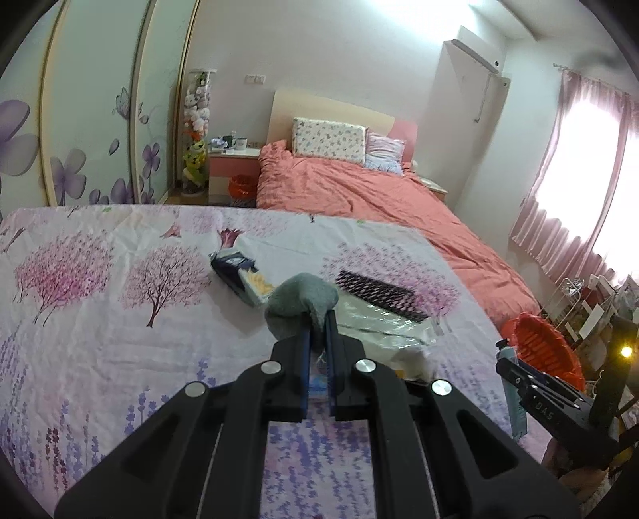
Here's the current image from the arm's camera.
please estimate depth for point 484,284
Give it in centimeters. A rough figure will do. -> Roughly 94 centimeters
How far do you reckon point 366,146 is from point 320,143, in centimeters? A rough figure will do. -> Roughly 47 centimeters
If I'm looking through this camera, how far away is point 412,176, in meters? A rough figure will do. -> Roughly 2.18 meters
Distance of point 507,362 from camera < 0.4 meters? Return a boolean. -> True
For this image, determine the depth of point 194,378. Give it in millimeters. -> Roughly 189 millimeters
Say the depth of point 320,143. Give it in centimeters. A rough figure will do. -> Roughly 190 centimeters
